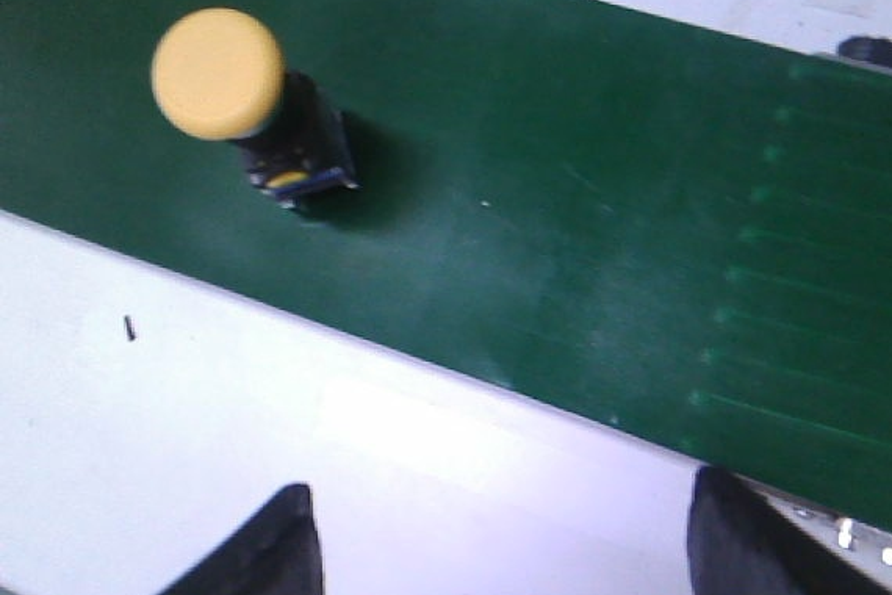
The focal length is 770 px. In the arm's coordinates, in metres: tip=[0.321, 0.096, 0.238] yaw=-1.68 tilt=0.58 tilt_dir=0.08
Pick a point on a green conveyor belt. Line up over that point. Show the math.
Green conveyor belt: at (717, 245)
Spot straight below the gripper: (579, 506)
Error right in the image: about 0.055 m
Error up in the image: about 0.089 m
Image right, in the arm's axes = (cos(yaw), sin(yaw)) = (cos(-1.68), sin(-1.68)) = (-0.109, -0.994)
Image up, in the arm's axes = (-sin(yaw), cos(yaw)) = (0.994, -0.109)
Move = error right * image right + error up * image up = 0.055 * (-0.109, -0.994) + 0.089 * (0.994, -0.109) = (0.082, -0.064) m
Target = tip + move = (0.321, 0.096) + (0.082, -0.064) = (0.403, 0.032) m
Distance to move = sqrt(0.082^2 + (-0.064)^2) = 0.104 m
Lined up already (within 0.02 m)? 0.104 >= 0.02, so no
